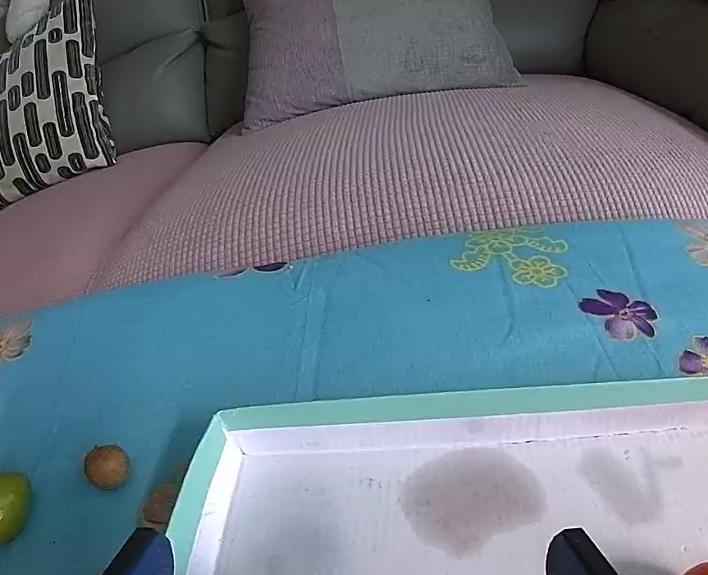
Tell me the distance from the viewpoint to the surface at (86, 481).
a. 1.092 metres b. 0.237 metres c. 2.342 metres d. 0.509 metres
b
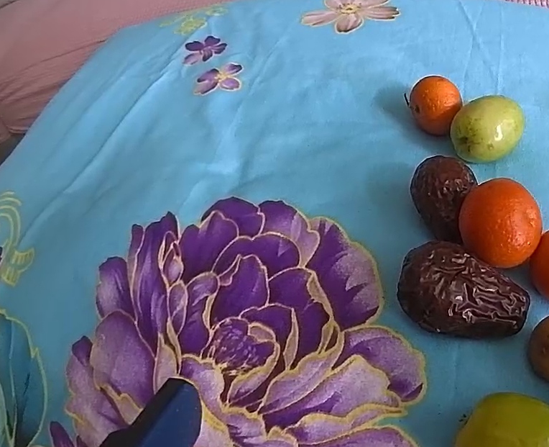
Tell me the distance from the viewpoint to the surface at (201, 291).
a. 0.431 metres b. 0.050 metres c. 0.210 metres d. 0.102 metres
c
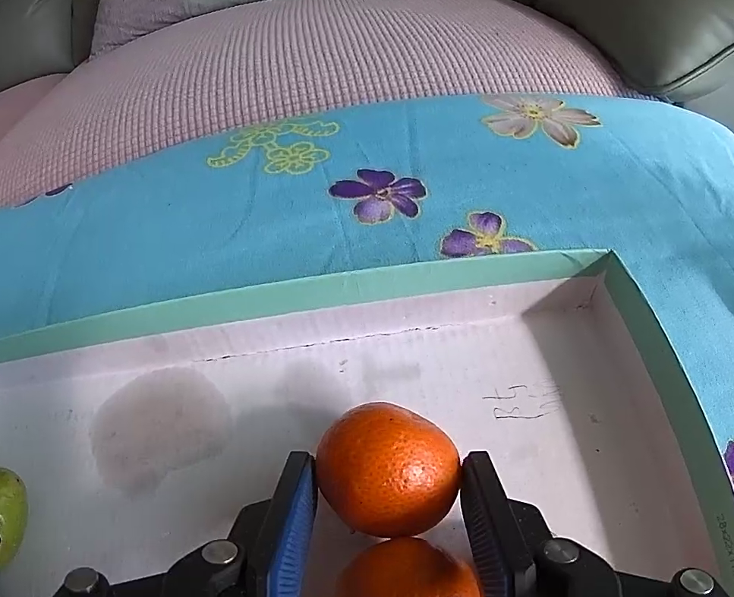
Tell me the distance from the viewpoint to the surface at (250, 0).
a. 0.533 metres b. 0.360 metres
a
